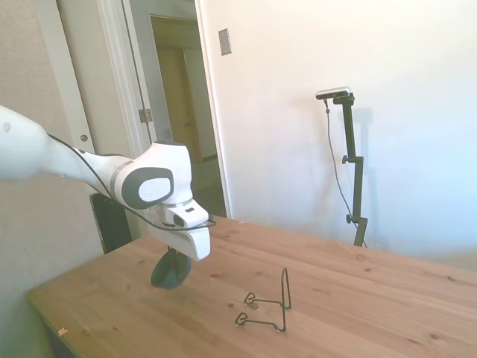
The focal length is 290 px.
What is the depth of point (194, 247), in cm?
63.0
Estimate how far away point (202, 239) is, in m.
0.63
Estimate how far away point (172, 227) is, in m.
0.67
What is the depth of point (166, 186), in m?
0.59
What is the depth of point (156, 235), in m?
0.74
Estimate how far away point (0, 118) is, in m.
0.40
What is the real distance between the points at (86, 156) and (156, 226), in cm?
23.9
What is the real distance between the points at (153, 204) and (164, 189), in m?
0.04
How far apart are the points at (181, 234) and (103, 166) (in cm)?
22.4
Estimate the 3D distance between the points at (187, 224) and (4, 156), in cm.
32.8
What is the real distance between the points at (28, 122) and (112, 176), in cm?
18.1
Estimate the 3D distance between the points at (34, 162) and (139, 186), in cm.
17.0
